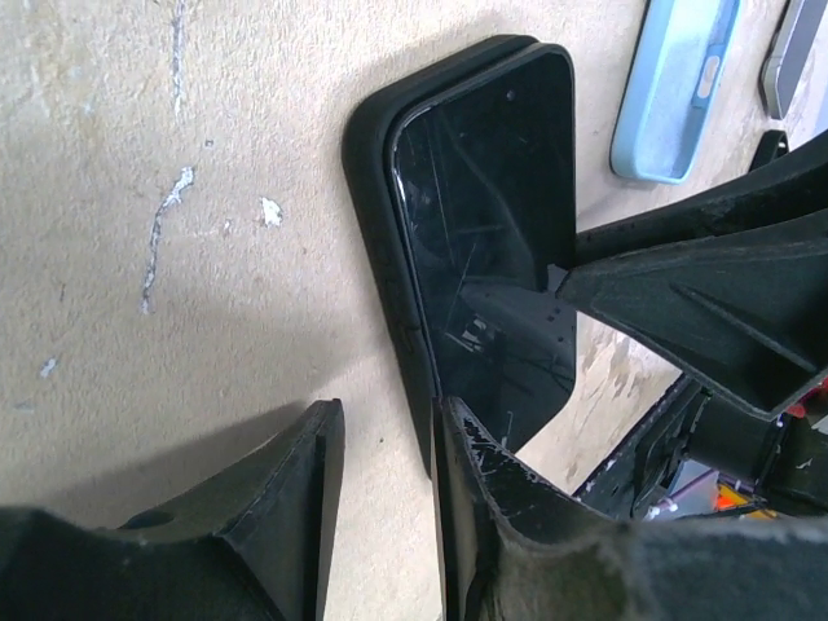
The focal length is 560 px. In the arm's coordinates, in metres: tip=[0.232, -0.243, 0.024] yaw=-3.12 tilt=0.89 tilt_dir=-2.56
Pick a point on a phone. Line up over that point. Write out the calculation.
Phone: at (774, 76)
Where the gripper would land: (342, 384)
Error right in the image ~ 0.351 m
Error up in the image ~ 0.084 m
Image right, in the arm's axes = (cos(yaw), sin(yaw)) = (cos(-3.12), sin(-3.12)) = (-1.000, -0.022)
Image up, in the arm's axes = (-sin(yaw), cos(yaw)) = (0.022, -1.000)
Move = error right * image right + error up * image up = 0.351 * (-1.000, -0.022) + 0.084 * (0.022, -1.000) = (-0.349, -0.092) m
Goal = tip + move = (0.232, -0.243) + (-0.349, -0.092) = (-0.117, -0.335) m
Distance to move = sqrt((-0.349)**2 + (-0.092)**2) = 0.361 m
Already lined up (within 0.02 m)? 0.361 >= 0.02, so no
